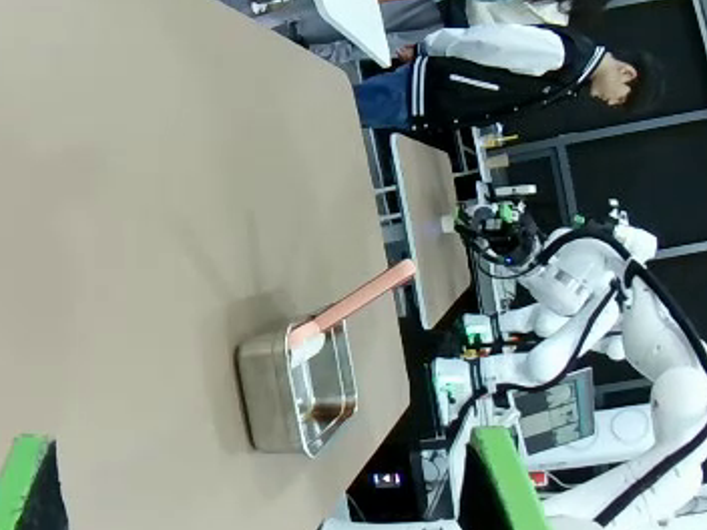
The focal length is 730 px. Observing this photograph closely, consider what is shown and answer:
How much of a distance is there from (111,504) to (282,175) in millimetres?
492

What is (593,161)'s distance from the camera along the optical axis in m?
4.510

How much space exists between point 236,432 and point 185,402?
9.0 cm

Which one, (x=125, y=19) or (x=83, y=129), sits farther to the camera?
(x=125, y=19)

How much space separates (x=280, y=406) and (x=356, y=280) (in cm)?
46.0

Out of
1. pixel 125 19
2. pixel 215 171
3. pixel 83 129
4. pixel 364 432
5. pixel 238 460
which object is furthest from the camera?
pixel 364 432

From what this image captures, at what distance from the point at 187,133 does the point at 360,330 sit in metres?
0.488

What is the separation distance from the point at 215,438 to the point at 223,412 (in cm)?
2.9

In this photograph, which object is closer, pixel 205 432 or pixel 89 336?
pixel 89 336

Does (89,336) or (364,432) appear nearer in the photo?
(89,336)

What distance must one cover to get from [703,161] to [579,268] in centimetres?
346.4

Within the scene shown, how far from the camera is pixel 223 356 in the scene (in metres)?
0.630

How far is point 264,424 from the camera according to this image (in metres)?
0.640

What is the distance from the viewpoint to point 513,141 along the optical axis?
15.331 ft

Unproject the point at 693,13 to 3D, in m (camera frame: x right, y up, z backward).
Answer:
(2.197, 1.553, -4.104)

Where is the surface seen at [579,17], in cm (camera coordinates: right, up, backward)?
(122.4, 129.0, -360.1)

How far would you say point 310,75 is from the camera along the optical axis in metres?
1.027

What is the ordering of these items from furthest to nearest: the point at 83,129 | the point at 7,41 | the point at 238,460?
the point at 238,460 → the point at 83,129 → the point at 7,41

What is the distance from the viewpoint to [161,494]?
0.500 metres

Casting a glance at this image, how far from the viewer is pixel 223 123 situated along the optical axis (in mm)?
714

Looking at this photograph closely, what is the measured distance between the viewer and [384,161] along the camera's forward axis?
7.571 ft

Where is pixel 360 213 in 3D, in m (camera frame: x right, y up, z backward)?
(0.012, 0.081, -1.155)

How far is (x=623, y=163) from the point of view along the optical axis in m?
4.451
